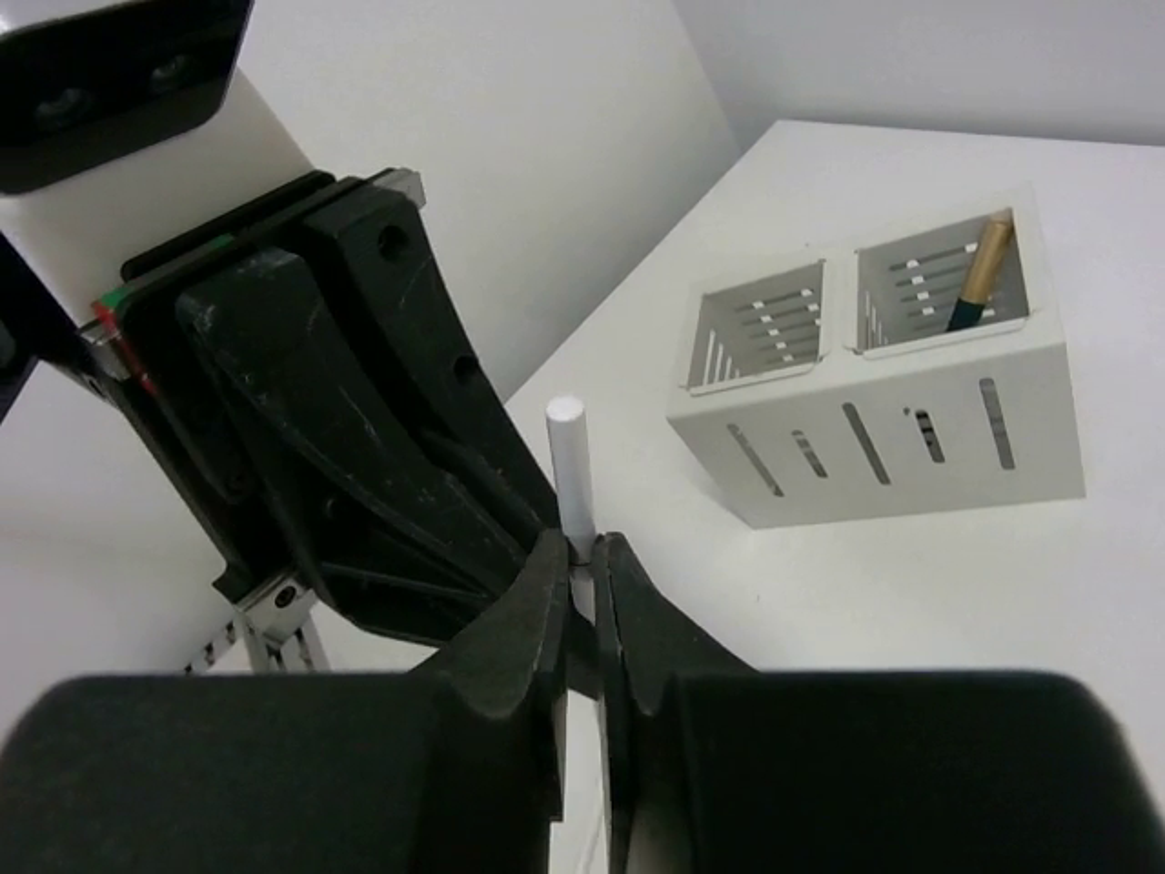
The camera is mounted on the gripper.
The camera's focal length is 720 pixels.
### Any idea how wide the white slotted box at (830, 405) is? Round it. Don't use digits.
eighteen centimetres

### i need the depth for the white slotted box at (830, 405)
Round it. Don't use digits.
thirty-six centimetres

